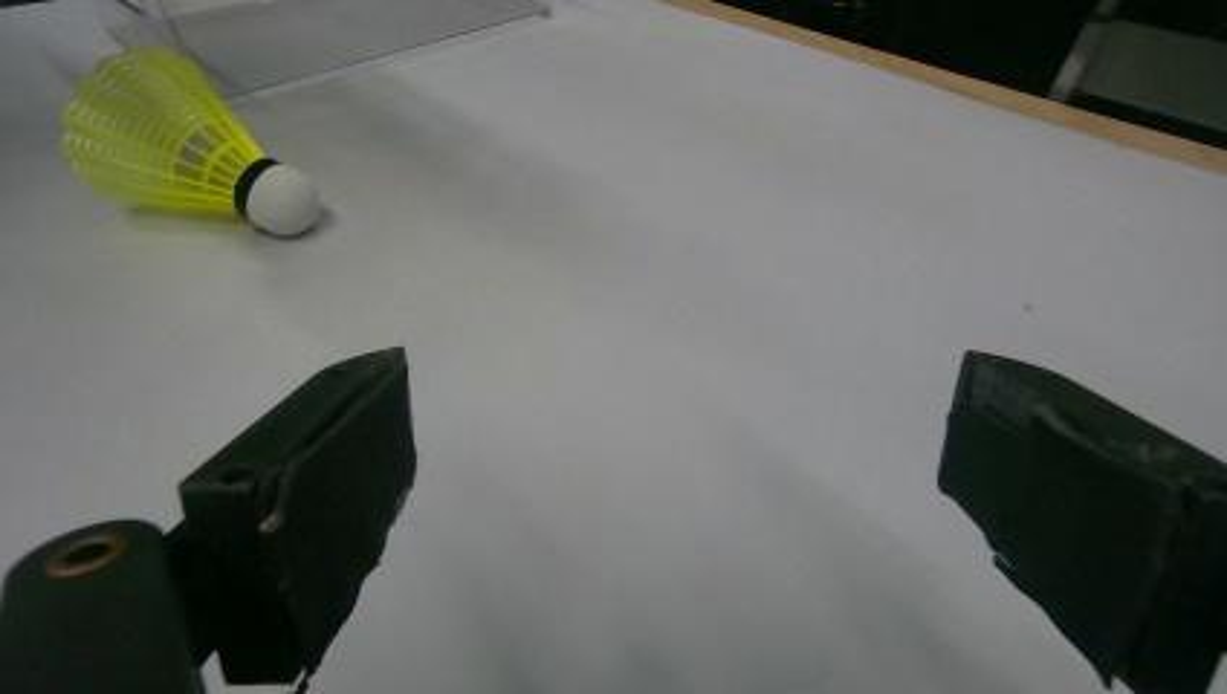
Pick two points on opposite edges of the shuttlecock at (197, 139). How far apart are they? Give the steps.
True size ≈ 5.0 cm
Edge pixels: (180, 208), (211, 87)
Size in the image = √((211 − 180)² + (208 − 87)²) = 125 px
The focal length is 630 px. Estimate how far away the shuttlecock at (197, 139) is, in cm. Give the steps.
Depth = focal length × true size ÷ size in the image = 630 × 5.0 ÷ 125 = 25.2 cm
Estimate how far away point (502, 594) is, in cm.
15.2
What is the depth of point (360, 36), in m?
0.403
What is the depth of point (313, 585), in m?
0.068
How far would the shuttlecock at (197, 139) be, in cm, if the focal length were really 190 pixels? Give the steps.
Depth = focal length × true size ÷ size in the image = 190 × 5.0 ÷ 125 = 7.6 cm
